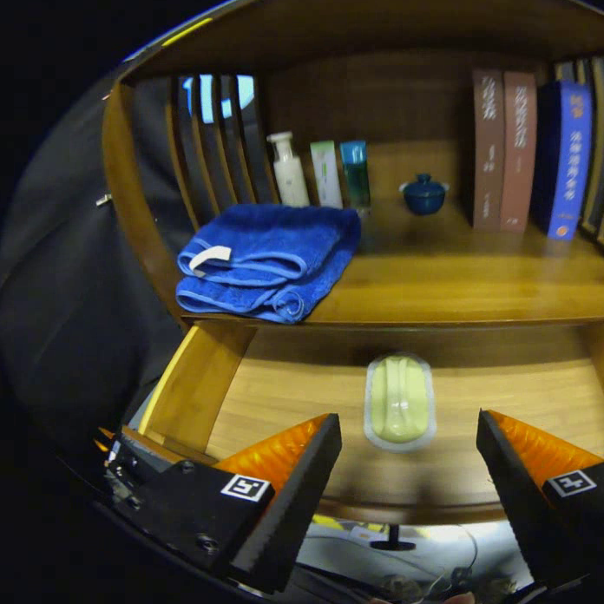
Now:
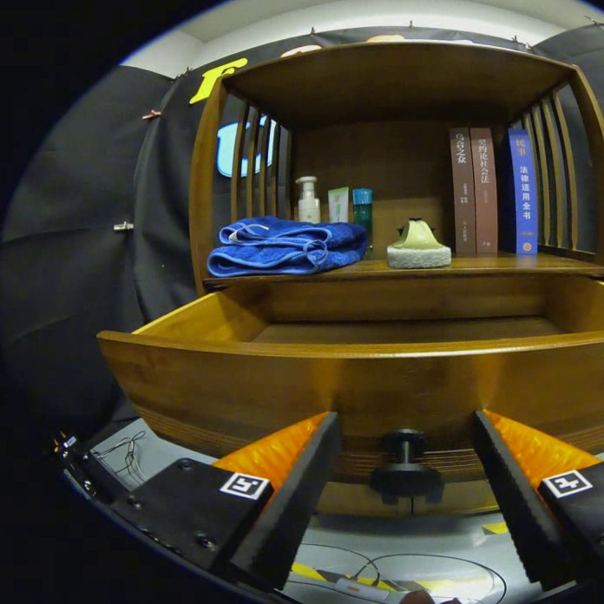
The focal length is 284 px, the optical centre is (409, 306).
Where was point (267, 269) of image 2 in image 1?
[241, 313]
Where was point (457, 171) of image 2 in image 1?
[483, 128]
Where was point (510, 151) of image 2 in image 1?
[561, 107]
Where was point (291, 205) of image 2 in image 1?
[268, 161]
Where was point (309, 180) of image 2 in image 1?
[283, 137]
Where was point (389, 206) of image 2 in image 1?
[390, 151]
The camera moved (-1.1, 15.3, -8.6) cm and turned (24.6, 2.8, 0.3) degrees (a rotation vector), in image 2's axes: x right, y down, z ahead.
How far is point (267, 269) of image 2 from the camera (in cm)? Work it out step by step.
Same point in image 1: (241, 313)
Lens distortion: too large to triangulate
Depth ≈ 29.7 cm
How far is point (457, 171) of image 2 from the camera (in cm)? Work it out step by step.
Same point in image 1: (483, 128)
Lens distortion: too large to triangulate
Depth ≈ 43.0 cm
